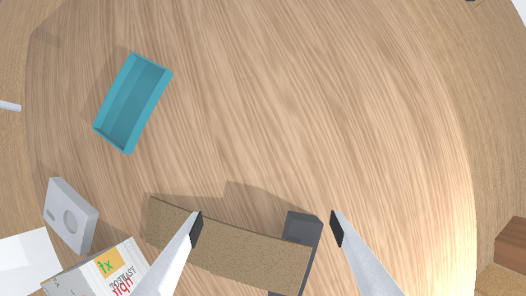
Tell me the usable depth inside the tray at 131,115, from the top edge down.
1.5 centimeters

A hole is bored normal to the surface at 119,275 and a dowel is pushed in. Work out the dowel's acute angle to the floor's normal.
90°

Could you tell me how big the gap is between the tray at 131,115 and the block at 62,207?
10.3 centimeters

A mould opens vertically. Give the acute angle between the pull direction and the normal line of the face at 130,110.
0°

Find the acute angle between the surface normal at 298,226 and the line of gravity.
0°

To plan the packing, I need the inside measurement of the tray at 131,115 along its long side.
10.8 centimeters

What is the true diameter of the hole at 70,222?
3.5 centimeters

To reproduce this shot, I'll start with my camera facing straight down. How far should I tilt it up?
2°

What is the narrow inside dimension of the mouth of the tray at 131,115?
6.3 centimeters

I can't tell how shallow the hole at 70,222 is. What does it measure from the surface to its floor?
0.7 centimeters

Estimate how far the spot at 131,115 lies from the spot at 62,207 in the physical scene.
17.5 centimeters

